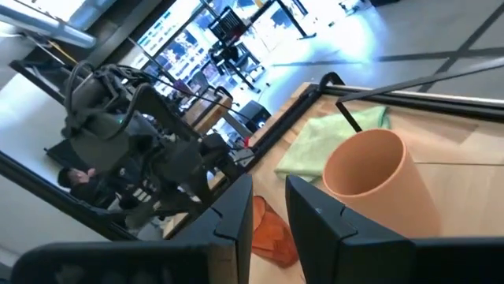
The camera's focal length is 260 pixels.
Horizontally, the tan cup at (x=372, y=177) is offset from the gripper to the right.
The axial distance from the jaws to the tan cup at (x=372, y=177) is 16.9 centimeters.
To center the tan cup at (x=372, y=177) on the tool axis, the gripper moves 13.0 centimeters to the right and 8.8 centimeters down.
